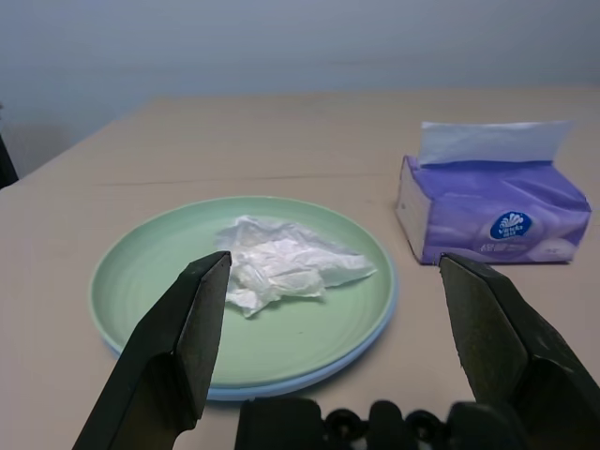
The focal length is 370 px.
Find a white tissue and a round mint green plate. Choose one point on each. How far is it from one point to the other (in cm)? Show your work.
White tissue: pixel (282, 258), depth ≈ 23.9 cm
Round mint green plate: pixel (296, 337), depth ≈ 21.1 cm
Gap across the image ≈ 4.4 cm
Depth gap = 23.9 - 21.1 = 2.8 cm
Distance = sqrt(gap across the image^2 + depth gap^2) = sqrt(4.4^2 + 2.8^2) = 5.2 cm
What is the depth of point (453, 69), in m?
1.134
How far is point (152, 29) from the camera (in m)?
1.185
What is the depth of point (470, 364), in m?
0.097
